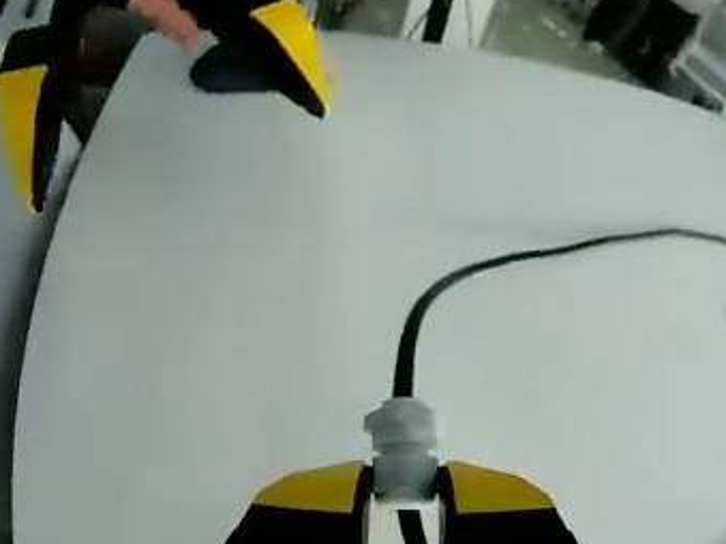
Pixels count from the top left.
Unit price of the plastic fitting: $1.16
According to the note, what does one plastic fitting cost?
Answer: One plastic fitting costs $1.16.
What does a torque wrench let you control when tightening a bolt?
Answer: The amount of torque applied
At what distance from the camera does the surface at (333,474) appear? Round it. Write numbers in words.
Answer: ten centimetres
How far do you reckon the surface at (333,474) is from the surface at (547,140)? Round it. Write numbers in words.
Answer: forty-four centimetres
How far back from the lens is the gland located at (403,437)? Round it. Write numbers in words.
Answer: eleven centimetres
I'd like the distance from the camera to the surface at (583,410). Round it. Write numbers in words.
Answer: twenty-five centimetres
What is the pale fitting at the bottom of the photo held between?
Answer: Two yellow and black gripper fingers
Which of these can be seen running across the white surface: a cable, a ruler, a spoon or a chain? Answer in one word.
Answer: Cable
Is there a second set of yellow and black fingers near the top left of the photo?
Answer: Yes, another set of yellow and black fingers is near the top left.
